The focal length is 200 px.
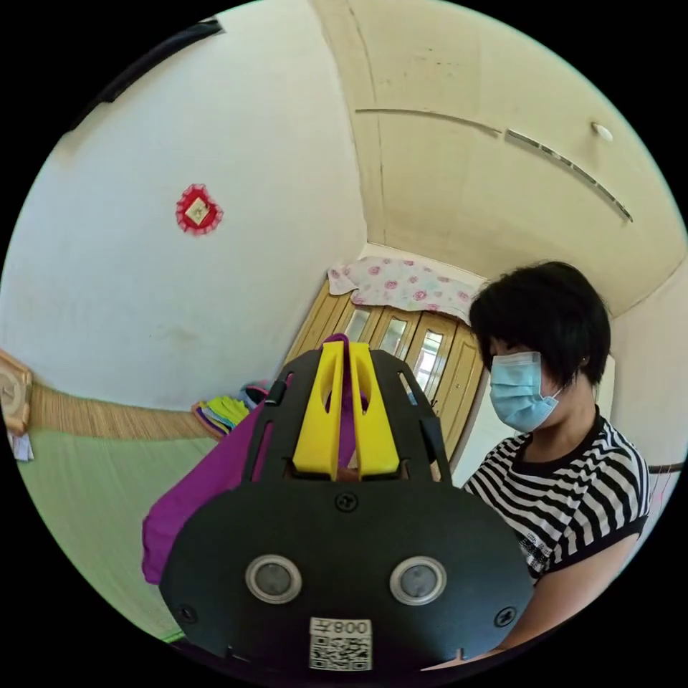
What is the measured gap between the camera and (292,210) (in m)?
1.626

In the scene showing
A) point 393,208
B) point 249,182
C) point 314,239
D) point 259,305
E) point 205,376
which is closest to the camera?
point 249,182

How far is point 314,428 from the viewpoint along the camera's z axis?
0.073 meters

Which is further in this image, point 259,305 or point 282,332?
point 282,332

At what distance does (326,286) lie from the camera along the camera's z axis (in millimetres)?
2684

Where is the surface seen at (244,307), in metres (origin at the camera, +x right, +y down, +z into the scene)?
(-0.909, -0.385, 1.632)

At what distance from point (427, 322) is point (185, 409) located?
2.670 metres

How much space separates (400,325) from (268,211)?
1.850m

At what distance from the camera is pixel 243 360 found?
1.842m

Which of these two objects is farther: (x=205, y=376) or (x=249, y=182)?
(x=205, y=376)

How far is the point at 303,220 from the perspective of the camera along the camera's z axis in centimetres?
182.3

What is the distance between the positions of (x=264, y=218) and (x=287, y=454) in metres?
1.875

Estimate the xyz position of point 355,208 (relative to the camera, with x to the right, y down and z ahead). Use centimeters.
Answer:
(11.2, -216.3, 263.7)

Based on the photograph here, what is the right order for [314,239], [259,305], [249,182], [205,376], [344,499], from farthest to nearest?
1. [314,239]
2. [259,305]
3. [205,376]
4. [249,182]
5. [344,499]

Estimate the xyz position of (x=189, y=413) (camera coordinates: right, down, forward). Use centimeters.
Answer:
(-118.7, 47.3, 120.2)

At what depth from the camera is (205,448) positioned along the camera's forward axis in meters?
1.002

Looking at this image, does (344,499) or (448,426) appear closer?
(344,499)

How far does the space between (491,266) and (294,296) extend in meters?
3.021

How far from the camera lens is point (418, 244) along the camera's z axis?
3040mm

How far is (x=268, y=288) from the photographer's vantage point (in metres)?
1.820

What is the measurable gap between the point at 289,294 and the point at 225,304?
33.34 inches

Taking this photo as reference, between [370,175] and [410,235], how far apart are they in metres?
1.167

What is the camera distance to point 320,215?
6.661 feet
